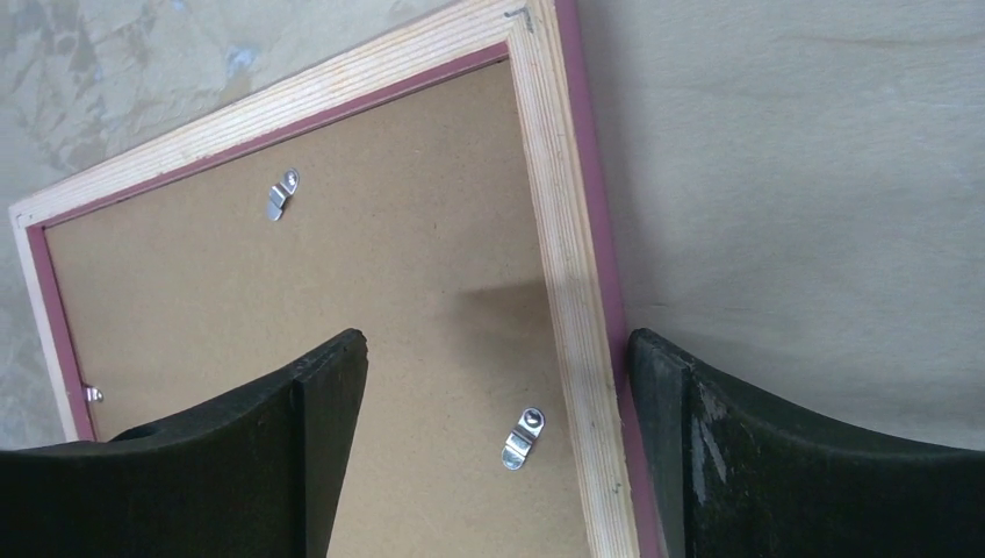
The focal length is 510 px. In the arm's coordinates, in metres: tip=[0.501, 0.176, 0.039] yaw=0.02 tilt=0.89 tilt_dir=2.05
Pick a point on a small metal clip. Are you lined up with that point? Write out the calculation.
Small metal clip: pixel (522, 438)
Spot straight below the gripper: (522, 328)
Offset right in the picture ≈ -0.001 m
Offset up in the picture ≈ -0.038 m
Picture right, in the arm's axes = (cos(yaw), sin(yaw)) = (cos(0.02), sin(0.02)) = (1.000, 0.020)
Picture up, in the arm's axes = (-sin(yaw), cos(yaw)) = (-0.020, 1.000)
Move = offset right × picture right + offset up × picture up = -0.001 × (1.000, 0.020) + (-0.038) × (-0.020, 1.000) = (0.000, -0.038) m
New position = tip + move = (0.501, 0.176) + (0.000, -0.038) = (0.501, 0.138) m
Distance to move = √(0.000² + (-0.038)²) = 0.038 m
Lined up (within 0.02 m)? 0.038 ≥ 0.02, so no
